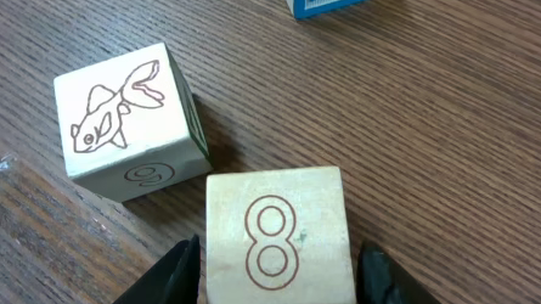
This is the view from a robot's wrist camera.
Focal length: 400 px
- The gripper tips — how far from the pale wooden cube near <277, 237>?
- 1.6 cm.
